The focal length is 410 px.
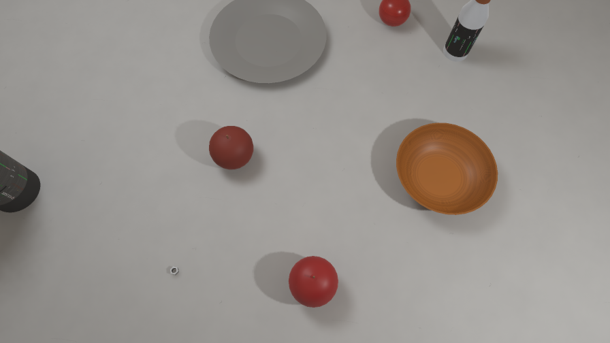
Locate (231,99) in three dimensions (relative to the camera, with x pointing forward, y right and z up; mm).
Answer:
(859, -155, 150)

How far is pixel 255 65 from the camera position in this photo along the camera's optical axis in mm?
888

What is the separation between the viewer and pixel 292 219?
756 millimetres

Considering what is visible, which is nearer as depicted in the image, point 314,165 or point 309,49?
point 314,165

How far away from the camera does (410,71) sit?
2.911 ft

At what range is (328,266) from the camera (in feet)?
2.163

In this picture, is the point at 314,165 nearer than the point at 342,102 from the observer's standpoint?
Yes

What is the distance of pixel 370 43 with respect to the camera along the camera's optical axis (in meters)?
0.917

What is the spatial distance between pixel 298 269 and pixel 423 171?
31.5 centimetres

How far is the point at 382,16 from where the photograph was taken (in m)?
0.907

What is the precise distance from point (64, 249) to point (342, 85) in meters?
0.620

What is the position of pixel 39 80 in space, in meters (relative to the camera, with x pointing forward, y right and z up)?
(0.877, -0.567, 0.194)

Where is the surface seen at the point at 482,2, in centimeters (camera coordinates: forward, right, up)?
(76.0, 32.9, 31.4)

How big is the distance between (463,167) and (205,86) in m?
0.550

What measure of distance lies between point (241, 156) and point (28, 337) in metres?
0.459

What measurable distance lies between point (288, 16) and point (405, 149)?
0.421 meters

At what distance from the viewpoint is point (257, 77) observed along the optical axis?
2.823 feet

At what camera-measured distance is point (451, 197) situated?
76.8 cm

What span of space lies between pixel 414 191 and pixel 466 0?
0.519m

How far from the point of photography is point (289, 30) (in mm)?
927

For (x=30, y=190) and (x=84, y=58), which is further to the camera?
(x=84, y=58)
